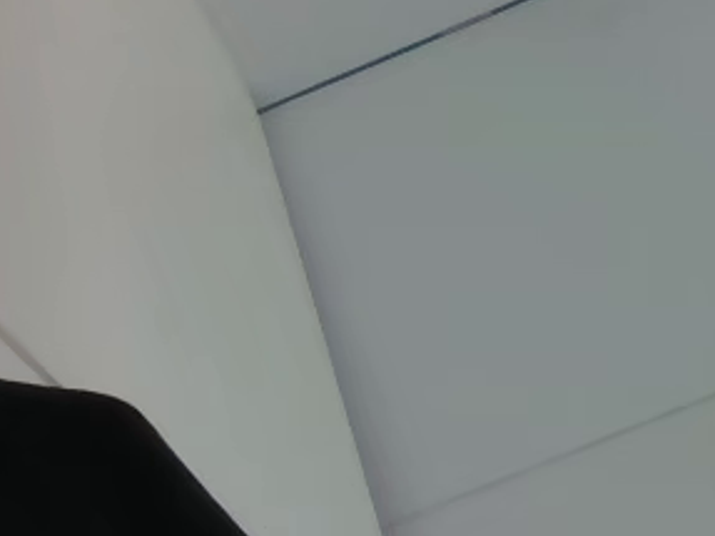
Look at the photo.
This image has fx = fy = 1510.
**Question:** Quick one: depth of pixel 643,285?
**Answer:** 941 millimeters

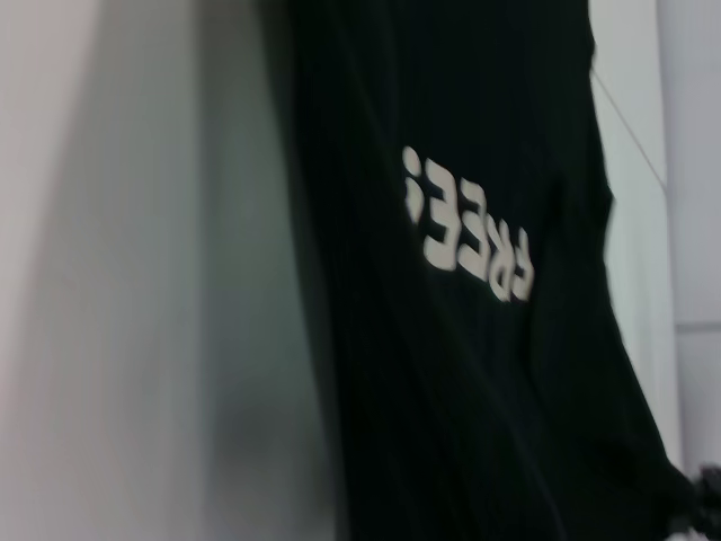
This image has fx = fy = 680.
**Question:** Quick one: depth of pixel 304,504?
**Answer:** 242 millimeters

